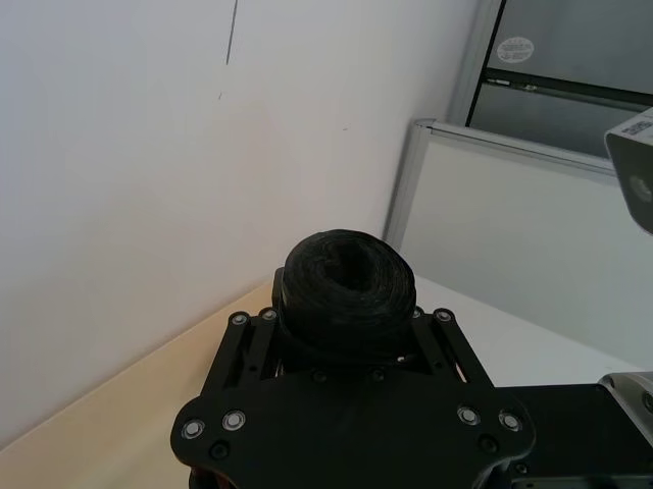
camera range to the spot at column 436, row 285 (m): 0.69
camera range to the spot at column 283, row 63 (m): 0.34
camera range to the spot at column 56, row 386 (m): 0.28
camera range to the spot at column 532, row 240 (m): 0.68
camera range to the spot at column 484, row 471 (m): 0.10
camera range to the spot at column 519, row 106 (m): 0.76
